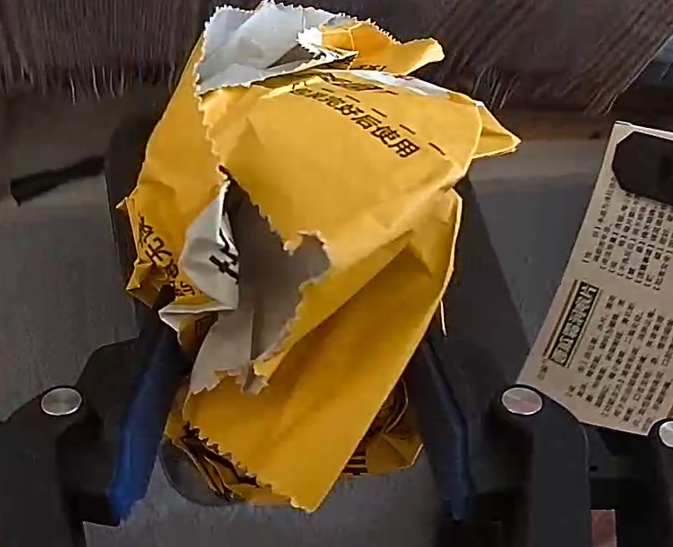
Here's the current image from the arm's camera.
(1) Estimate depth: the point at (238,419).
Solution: 9.6 cm.
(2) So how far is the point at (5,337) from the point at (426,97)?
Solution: 43.6 cm.
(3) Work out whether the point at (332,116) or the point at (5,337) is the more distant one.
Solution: The point at (5,337).
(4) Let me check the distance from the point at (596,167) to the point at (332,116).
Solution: 60.4 cm.
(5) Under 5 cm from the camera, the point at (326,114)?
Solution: No.
